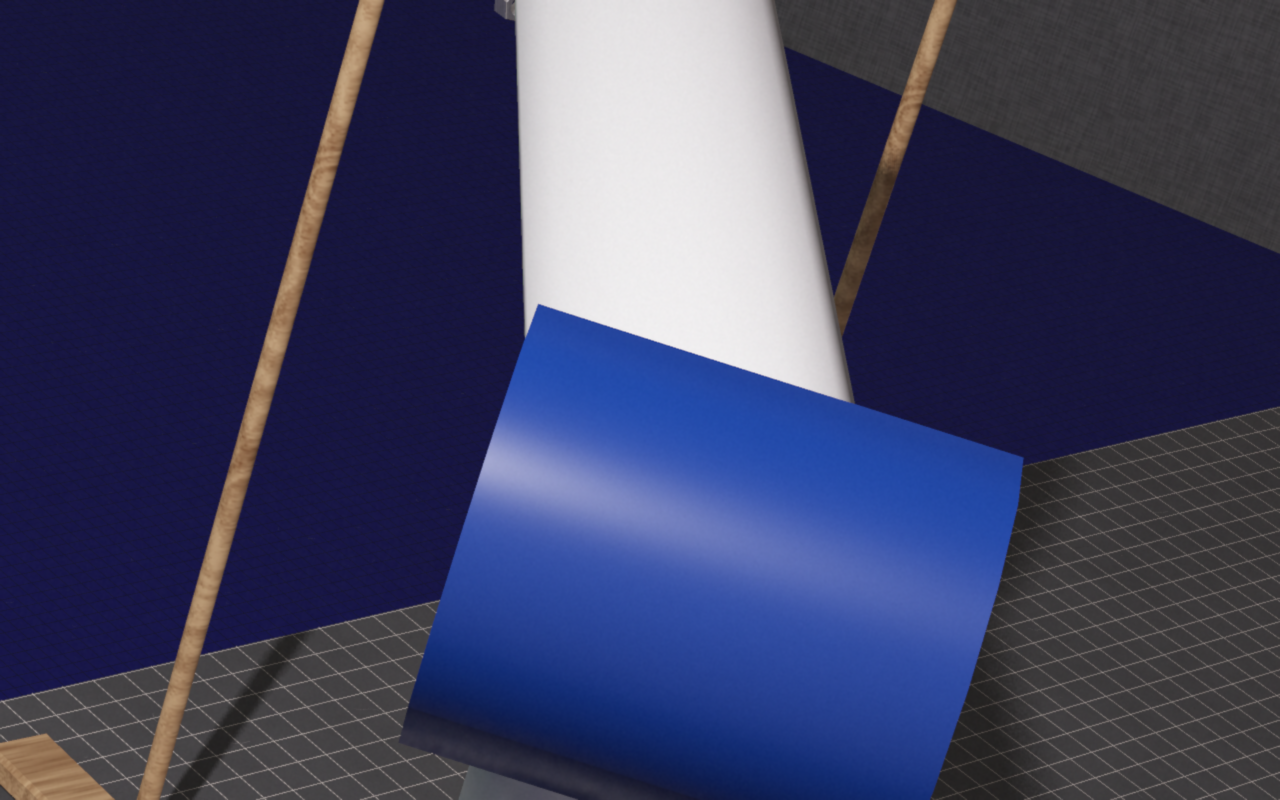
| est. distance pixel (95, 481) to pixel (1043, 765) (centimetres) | 171 |
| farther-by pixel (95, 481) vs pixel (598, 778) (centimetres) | 277 |
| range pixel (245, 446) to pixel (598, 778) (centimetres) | 83 |
